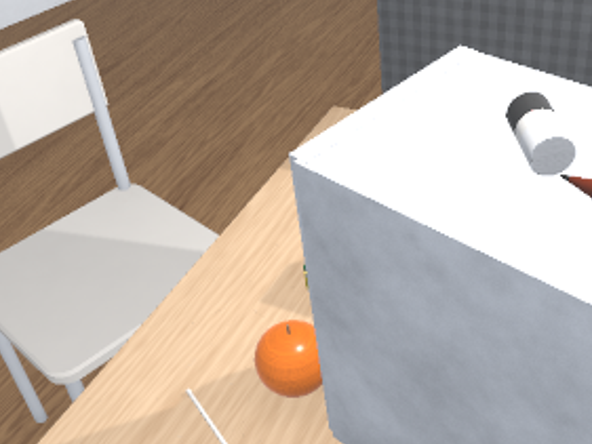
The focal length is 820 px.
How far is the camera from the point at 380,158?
484 millimetres

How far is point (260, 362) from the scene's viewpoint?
2.199ft

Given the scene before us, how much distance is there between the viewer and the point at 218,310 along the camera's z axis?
2.596 feet

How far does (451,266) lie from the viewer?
0.43 m

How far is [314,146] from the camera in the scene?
0.50m

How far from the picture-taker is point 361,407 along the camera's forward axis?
23.34 inches

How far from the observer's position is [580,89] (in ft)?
1.70

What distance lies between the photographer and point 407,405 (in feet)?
1.78

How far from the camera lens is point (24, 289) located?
1.60 meters
